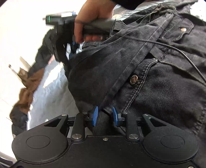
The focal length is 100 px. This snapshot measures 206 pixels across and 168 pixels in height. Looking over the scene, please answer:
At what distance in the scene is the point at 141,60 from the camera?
0.172 metres

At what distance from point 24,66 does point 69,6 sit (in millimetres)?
1244

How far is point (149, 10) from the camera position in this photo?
0.270 metres

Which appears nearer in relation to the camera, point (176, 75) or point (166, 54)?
point (176, 75)

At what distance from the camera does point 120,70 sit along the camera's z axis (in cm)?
18.2

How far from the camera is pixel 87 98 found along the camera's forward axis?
185mm

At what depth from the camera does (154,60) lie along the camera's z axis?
0.518 ft

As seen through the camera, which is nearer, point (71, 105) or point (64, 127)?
point (64, 127)

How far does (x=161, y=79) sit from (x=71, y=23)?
22.1cm

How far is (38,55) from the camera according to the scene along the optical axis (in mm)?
998

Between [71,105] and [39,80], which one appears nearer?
[71,105]

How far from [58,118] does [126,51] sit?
181 millimetres

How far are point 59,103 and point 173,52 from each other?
0.339 meters

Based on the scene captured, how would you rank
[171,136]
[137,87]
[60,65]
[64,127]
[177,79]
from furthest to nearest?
1. [60,65]
2. [137,87]
3. [177,79]
4. [64,127]
5. [171,136]

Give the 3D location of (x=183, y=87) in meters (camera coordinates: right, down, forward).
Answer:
(0.107, 0.004, 0.100)

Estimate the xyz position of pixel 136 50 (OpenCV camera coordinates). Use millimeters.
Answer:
(66, -74, 187)

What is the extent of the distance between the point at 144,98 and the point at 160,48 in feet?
0.390

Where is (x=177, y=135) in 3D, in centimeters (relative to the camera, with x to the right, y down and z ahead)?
(5.4, 3.7, 5.0)

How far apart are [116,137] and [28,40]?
1.746 meters

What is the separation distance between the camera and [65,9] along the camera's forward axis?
1.098m

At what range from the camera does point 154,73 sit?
5.57 inches

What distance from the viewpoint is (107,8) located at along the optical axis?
141 mm

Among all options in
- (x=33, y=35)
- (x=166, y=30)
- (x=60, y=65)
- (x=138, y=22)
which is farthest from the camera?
(x=33, y=35)
